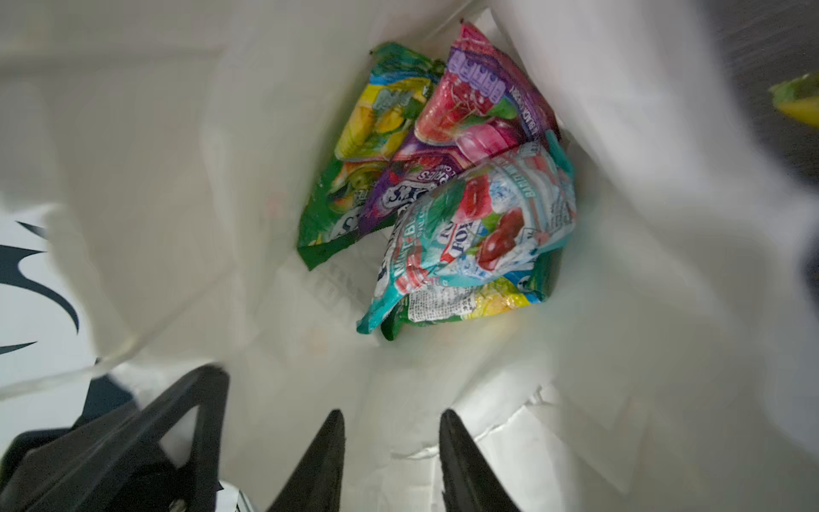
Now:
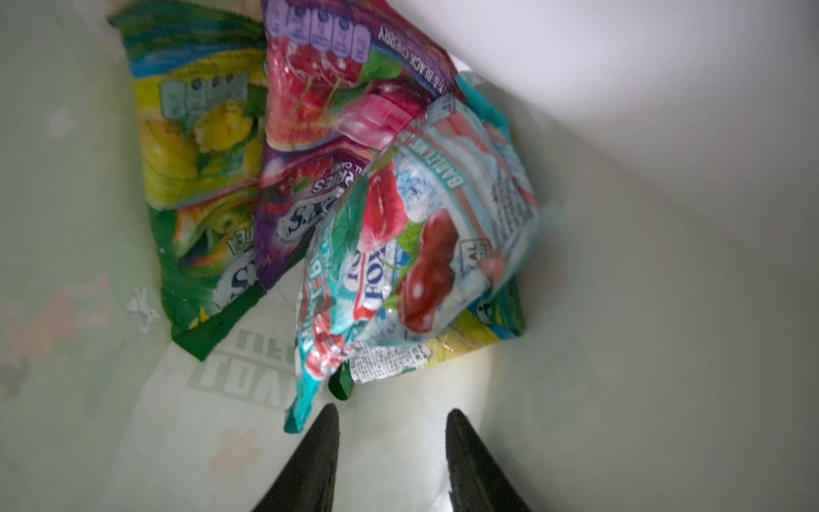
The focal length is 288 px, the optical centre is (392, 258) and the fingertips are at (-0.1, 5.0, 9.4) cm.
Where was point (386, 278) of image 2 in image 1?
[469, 240]
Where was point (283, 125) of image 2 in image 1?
[429, 124]
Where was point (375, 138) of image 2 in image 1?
[476, 155]
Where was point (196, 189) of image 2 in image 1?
[356, 153]
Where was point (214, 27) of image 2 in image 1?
[410, 62]
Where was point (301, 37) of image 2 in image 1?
[465, 77]
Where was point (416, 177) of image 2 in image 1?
[504, 187]
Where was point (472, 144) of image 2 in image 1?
[546, 176]
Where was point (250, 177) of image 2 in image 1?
[383, 155]
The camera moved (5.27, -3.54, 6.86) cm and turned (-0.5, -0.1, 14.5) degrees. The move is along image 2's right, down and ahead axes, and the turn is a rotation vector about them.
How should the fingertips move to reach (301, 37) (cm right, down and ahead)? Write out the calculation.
In image 1: (465, 77)
Lens distortion: small
Without the rotation = (465, 77) rotated by (0.5, 0.1, -14.5) degrees = (418, 61)
Shift in x = 418 - 301 = 117 px
Pixels from centre = 418 - 392 = 26 px
Depth = (focal length * move right - pixels from centre * move ahead) / shift = (288 * 5.27 - 26 * 6.86) / 117 = (1517.76 - 178.36) / 117 = 1339.4 / 117 = 11.4 cm
Right of the camera: about -3.6 cm
Down from the camera: about -8.2 cm
From the fingertips = (right, down, depth) - fingertips = (-3.6, -8.2, 11.4) - (-0.1, 5.0, 9.4) = (-3.5, -13.2, 2.0) cm
Between the fingers? no
